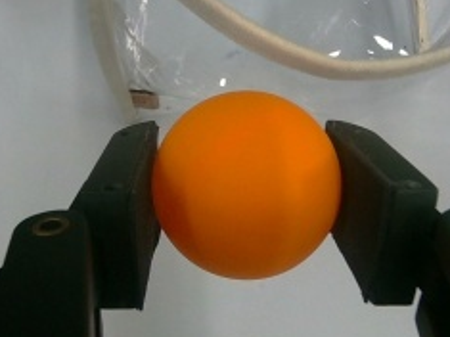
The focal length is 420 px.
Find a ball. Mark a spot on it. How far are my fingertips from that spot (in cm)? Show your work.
Where the fingertips would meet: at (244, 188), depth ≈ 11.2 cm
Ball: at (246, 184), depth ≈ 8.6 cm
Forward = object depth - fingertip depth = 8.6 - 11.2 = -2.6 cm
Right of the fingertips ≈ -0.2 cm
Down from the fingertips ≈ -0.2 cm
Distance = sqrt(forward^2 + right^2 + down^2) = sqrt((-2.6)^2 + (-0.2)^2 + (-0.2)^2) = 2.6 cm
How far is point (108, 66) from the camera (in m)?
0.220
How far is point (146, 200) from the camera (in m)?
0.089
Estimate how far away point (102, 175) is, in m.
0.083
